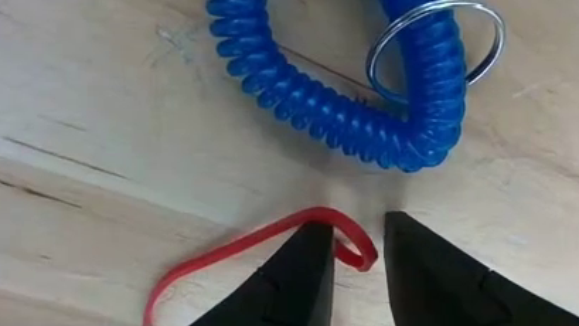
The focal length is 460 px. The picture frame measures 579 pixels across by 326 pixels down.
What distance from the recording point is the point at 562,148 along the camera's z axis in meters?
0.090

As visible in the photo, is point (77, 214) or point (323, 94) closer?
point (323, 94)

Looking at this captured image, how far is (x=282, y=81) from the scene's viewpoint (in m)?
0.078

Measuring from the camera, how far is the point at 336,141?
0.269ft

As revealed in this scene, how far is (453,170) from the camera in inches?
3.69

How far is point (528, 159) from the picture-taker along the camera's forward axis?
0.092m

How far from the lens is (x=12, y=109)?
88 mm

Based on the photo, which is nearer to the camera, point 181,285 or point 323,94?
point 323,94

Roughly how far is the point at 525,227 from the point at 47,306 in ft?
0.380

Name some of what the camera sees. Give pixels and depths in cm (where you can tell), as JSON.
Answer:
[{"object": "blue coil", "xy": [327, 48], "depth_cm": 8.1}, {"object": "red band", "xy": [230, 262]}]

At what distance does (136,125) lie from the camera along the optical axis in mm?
89

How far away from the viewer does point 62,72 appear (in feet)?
0.275

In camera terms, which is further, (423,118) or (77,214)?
(77,214)

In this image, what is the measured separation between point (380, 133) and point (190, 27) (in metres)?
0.037

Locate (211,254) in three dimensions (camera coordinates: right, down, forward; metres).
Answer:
(-0.018, 0.021, 0.107)

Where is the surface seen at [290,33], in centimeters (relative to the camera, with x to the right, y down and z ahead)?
(0.0, -2.2, 8.0)

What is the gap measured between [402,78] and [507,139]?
0.026 meters

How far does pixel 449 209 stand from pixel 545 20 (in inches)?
1.68
